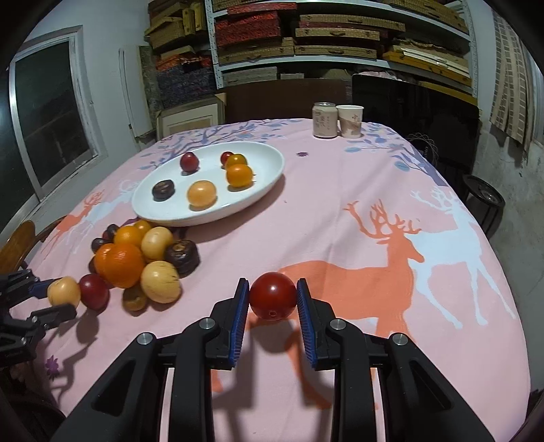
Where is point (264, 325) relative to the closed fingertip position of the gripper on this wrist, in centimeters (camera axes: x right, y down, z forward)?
(-0.8, 3.7, 2.4)

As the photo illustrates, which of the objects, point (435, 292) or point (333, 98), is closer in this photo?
point (435, 292)

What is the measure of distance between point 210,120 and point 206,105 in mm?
127

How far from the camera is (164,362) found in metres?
0.06

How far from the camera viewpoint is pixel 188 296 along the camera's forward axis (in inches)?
7.13

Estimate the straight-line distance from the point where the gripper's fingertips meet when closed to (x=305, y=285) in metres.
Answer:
0.02

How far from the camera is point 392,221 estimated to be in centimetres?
23.0

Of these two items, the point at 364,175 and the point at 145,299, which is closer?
the point at 145,299

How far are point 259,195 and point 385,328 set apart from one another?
0.654ft

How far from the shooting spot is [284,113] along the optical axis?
4.068 ft

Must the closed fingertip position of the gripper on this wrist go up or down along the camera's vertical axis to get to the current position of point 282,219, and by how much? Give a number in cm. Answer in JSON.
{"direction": "up", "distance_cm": 5.2}

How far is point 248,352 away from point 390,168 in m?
0.35

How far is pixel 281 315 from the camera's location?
0.384 feet

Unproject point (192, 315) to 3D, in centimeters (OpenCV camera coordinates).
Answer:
(-7.2, 7.4, 16.6)

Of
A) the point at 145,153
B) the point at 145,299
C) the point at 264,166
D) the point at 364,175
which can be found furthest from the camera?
the point at 145,153

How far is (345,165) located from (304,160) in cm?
8.0

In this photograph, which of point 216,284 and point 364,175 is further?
point 364,175

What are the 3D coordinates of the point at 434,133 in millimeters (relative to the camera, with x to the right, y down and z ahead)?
(1061, -650, 962)

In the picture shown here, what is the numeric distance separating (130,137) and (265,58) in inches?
45.22

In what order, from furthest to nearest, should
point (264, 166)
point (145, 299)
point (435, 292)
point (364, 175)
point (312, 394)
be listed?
point (264, 166)
point (364, 175)
point (145, 299)
point (435, 292)
point (312, 394)

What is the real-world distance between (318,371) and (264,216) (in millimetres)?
185

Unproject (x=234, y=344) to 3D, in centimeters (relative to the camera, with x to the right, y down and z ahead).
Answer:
(-1.5, 4.2, 7.0)

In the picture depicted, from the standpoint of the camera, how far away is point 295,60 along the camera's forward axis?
100.6 centimetres

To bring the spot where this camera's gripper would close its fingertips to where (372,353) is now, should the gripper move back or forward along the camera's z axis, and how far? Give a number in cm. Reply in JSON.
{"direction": "back", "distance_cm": 6.5}

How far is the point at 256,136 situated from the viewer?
0.53 metres

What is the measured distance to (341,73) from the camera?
3.433 ft

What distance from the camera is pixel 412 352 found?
0.06 meters
